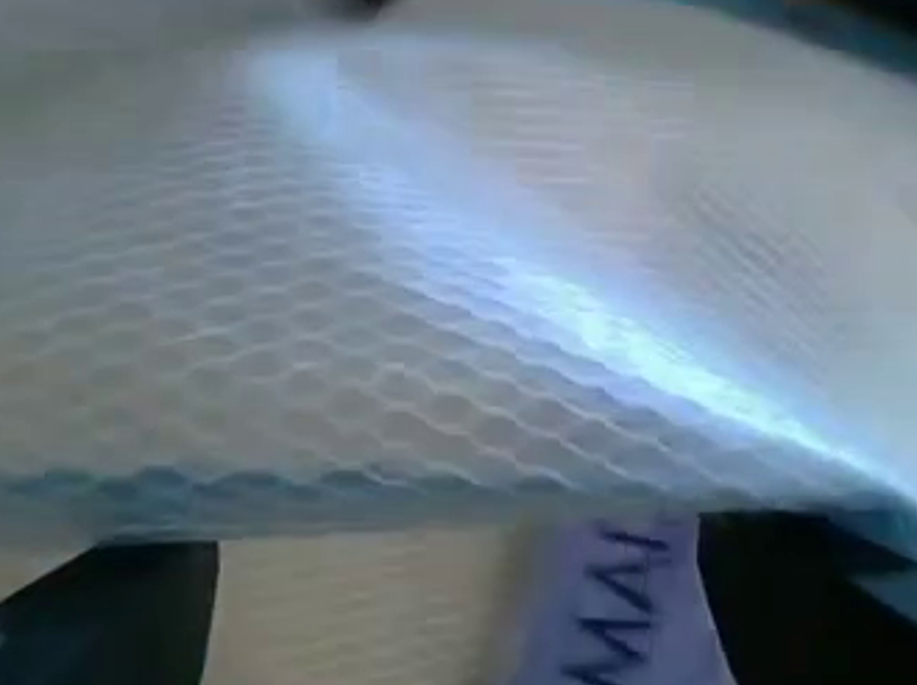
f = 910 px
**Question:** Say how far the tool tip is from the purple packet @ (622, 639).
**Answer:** 6.5 cm.

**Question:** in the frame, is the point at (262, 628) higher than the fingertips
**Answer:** No.

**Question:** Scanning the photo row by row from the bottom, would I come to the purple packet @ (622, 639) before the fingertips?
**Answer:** Yes.

